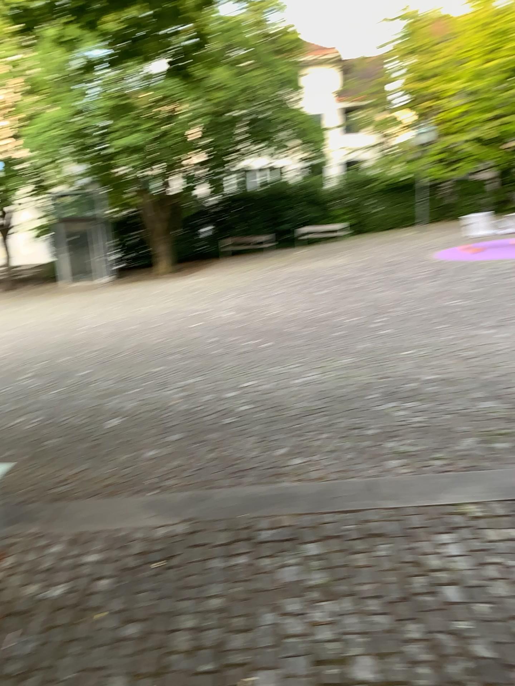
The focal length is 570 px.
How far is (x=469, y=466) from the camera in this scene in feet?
11.1

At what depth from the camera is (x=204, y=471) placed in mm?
3879

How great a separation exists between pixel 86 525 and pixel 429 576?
1764mm

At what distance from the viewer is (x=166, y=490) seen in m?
3.59

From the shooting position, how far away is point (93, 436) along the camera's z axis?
485cm

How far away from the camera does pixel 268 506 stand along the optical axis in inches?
119

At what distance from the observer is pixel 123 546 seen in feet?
9.10

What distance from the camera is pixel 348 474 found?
11.6ft

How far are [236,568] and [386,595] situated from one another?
656 millimetres

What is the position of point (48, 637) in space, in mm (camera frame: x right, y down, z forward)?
(-805, 1138, 2189)

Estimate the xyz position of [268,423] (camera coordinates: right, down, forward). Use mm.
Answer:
(79, 673, 4660)

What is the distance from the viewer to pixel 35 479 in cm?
405

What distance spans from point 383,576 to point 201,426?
2647 millimetres

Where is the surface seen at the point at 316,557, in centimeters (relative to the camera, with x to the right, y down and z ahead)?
(26, 96, 253)

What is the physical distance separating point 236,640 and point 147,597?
476 millimetres

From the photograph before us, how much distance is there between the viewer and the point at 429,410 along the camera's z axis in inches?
174

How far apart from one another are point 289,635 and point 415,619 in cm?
47
